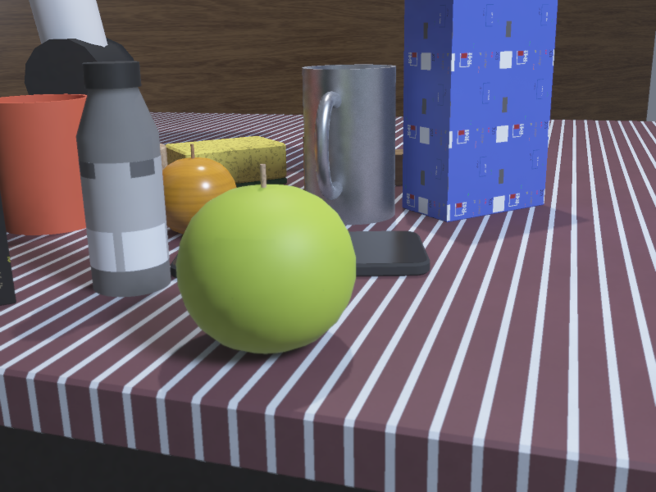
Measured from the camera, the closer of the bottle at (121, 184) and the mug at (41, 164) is the bottle.
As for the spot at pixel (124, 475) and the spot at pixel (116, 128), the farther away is the spot at pixel (124, 475).
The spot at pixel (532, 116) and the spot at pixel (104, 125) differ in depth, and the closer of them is the spot at pixel (104, 125).
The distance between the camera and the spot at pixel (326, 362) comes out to 0.329 m.
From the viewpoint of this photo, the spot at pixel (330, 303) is 0.315 m away.
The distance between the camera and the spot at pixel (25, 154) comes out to 0.527 m.
